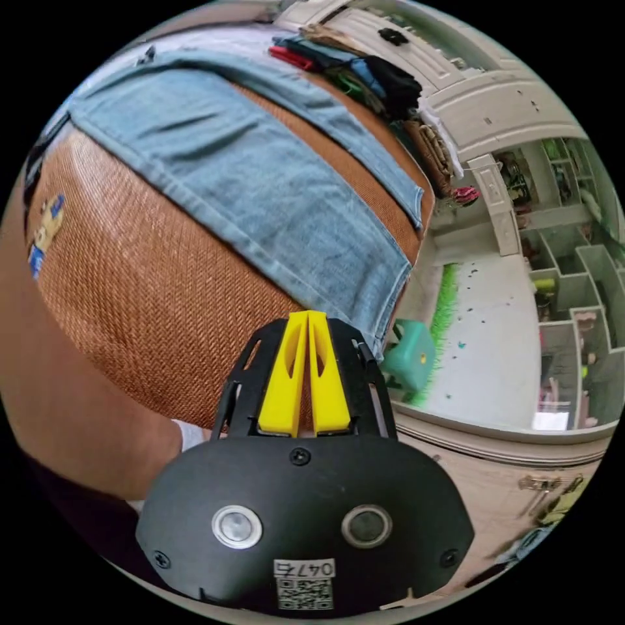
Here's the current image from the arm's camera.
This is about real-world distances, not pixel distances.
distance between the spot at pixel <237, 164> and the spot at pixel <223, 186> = 1.7 in.
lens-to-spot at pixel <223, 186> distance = 6.1 in.
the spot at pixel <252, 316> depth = 6.7 in.
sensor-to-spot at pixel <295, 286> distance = 7.5 in.
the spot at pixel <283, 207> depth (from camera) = 7.6 in.
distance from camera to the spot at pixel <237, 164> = 6.4 in.
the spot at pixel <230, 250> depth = 6.5 in.
